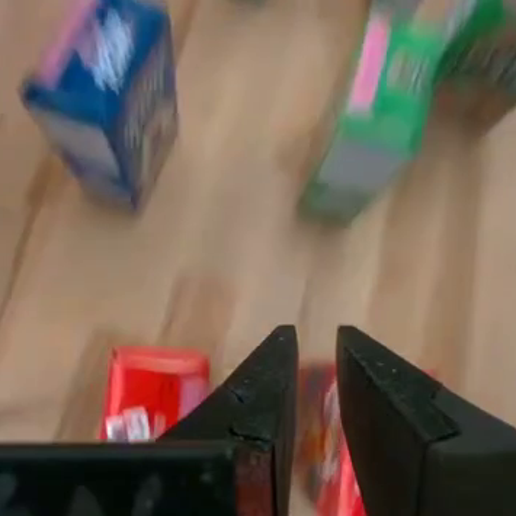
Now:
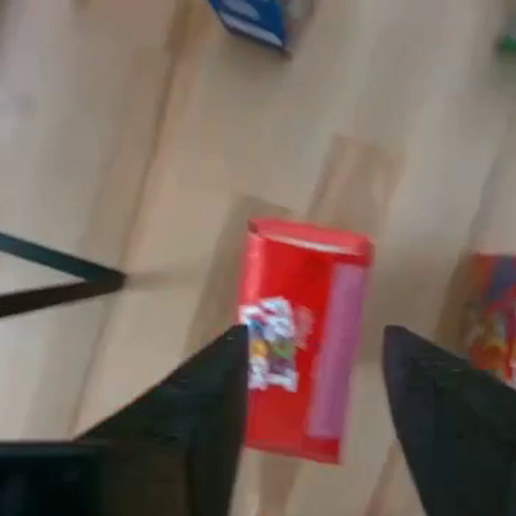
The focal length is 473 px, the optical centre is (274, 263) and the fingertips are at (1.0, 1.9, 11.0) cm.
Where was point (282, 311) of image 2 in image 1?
[140, 421]
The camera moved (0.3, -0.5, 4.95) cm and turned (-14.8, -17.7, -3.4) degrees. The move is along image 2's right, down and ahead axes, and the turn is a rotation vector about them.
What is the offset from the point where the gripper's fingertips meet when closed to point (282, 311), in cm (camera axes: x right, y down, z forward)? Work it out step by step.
In image 1: (140, 421)
Lens distortion: small
With the camera's turn undone = (140, 421) rotated by (14.8, 17.7, 3.4) degrees = (288, 286)
Disparity in y = 286 - 311 = -25 px
Pixels from centre = 286 - 263 = 23 px
Depth = (focal length * move down - pixels from centre * move ahead) / disparity = (473 * (-0.5) - 23 * 4.95) / (-25) = (-236.5 - 113.85) / (-25) = -350.35 / (-25) = 14.0 cm
Right of the camera = (x - centre x) * depth / focal length = (282 - 274) * 14.0 / 473 = 0.2 cm
Down from the camera = (y - centre y) * depth / focal length = (311 - 263) * 14.0 / 473 = 1.4 cm
Offset = (right, down, depth) - fingertips = (0.2, 1.4, 14.0) - (1.0, 1.9, 11.0) = (-0.8, -0.5, 3.0) cm
Between the fingers? no
